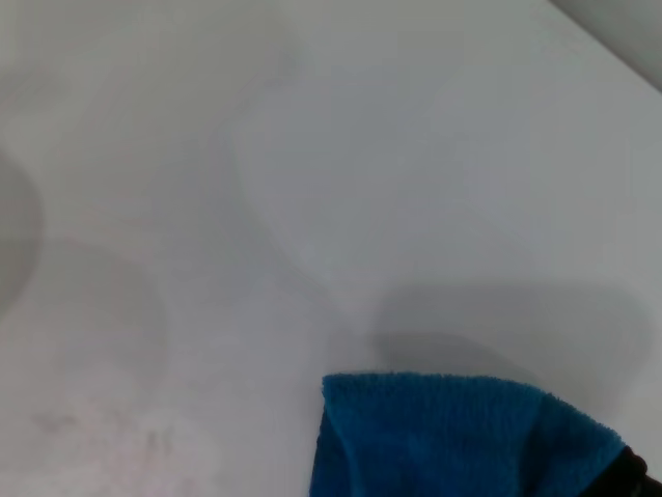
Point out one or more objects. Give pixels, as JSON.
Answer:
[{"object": "rag", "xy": [466, 434]}]

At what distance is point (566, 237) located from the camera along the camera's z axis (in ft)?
0.834

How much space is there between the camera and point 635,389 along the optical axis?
237 mm

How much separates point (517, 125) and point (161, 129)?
0.481ft

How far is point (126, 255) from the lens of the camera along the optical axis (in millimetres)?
220

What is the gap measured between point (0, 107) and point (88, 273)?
7.2 centimetres

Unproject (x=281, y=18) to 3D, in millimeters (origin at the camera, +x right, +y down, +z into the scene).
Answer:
(-21, -97, 266)

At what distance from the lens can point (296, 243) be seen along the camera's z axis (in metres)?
0.233

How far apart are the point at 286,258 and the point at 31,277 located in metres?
0.085

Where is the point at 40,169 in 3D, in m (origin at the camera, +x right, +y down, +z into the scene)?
(-0.102, -0.028, 0.225)

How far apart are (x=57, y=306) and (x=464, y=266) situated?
5.73 inches

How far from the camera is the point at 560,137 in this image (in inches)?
10.65

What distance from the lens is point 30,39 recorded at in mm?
242

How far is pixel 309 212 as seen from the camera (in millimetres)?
238

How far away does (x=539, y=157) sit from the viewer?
0.265 metres
